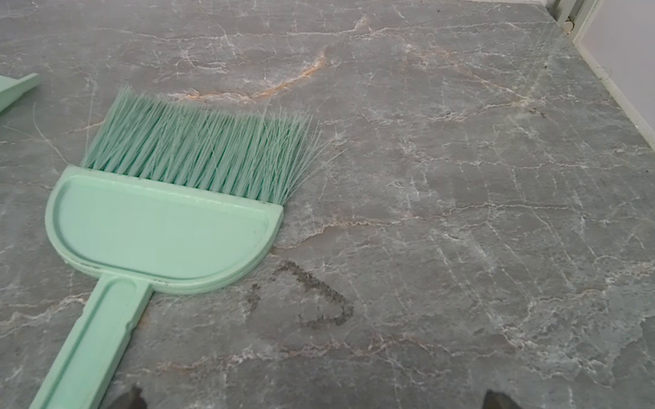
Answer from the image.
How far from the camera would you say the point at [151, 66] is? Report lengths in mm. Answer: Around 285 mm.
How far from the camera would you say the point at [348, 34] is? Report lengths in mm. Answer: Around 330 mm.
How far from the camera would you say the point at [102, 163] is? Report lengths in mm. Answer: Around 224 mm.
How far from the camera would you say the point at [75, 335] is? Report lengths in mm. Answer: Around 160 mm.
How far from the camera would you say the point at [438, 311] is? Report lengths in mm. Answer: Around 188 mm.
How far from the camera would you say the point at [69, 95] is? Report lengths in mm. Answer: Around 260 mm.
